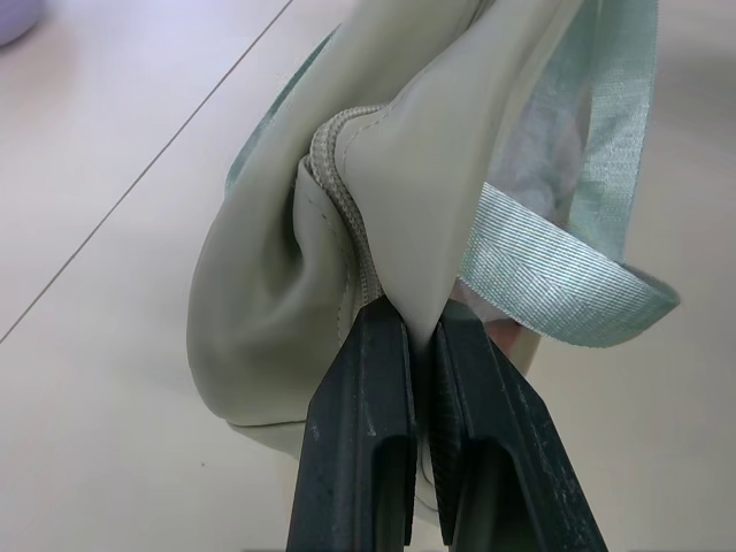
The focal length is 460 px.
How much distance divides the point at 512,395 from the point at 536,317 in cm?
3.7

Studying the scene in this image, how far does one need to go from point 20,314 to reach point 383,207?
0.812 ft

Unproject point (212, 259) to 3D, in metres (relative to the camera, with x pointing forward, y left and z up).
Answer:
(0.093, 0.032, 0.004)

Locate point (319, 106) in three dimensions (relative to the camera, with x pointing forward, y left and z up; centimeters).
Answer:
(9.3, 1.0, 3.6)

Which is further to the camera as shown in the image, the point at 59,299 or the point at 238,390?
the point at 59,299

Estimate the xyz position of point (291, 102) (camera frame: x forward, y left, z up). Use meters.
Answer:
(0.094, 0.016, 0.037)

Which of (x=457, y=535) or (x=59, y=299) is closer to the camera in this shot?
(x=457, y=535)

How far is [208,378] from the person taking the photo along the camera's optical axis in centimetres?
10.2

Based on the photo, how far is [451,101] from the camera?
0.268 feet

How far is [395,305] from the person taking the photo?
3.12 inches

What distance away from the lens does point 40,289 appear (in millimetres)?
242

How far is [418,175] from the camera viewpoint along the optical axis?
76 mm

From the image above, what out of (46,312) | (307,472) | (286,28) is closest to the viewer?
(307,472)

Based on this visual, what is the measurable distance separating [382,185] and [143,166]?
0.825 feet

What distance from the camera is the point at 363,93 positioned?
9.9 cm

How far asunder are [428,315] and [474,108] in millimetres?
38

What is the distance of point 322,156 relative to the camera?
8.7 centimetres

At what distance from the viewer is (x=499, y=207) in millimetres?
91

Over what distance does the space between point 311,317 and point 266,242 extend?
0.063 feet

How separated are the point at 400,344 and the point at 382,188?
0.091ft

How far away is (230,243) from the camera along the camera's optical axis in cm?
9.2

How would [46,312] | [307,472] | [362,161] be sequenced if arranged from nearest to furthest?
1. [307,472]
2. [362,161]
3. [46,312]

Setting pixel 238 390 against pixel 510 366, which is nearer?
pixel 510 366
